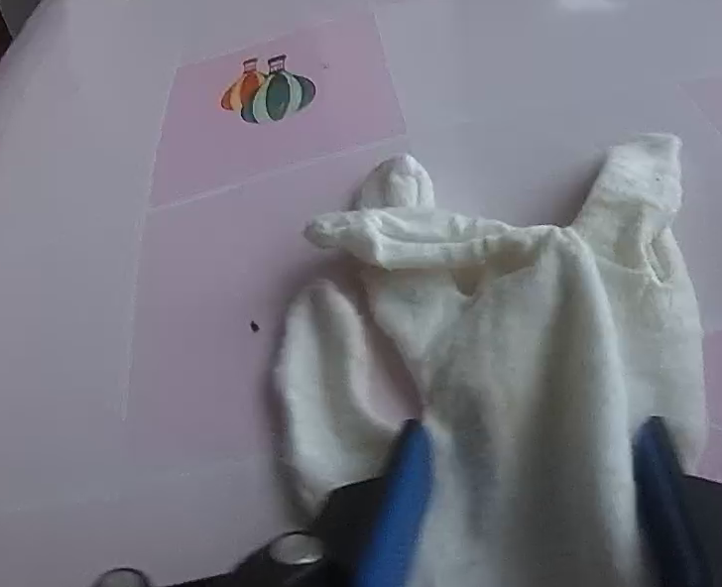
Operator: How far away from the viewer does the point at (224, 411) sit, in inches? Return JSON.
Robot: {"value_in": 5.9}
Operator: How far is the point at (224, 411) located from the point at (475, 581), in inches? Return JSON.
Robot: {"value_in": 2.9}
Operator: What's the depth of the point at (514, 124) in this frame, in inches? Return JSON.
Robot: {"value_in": 7.5}
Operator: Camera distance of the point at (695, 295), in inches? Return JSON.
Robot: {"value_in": 5.5}
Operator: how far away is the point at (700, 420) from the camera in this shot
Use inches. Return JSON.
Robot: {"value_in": 4.5}
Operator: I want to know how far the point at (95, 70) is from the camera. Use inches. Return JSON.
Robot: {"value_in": 11.2}
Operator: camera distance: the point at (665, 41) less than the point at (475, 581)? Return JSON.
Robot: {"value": false}
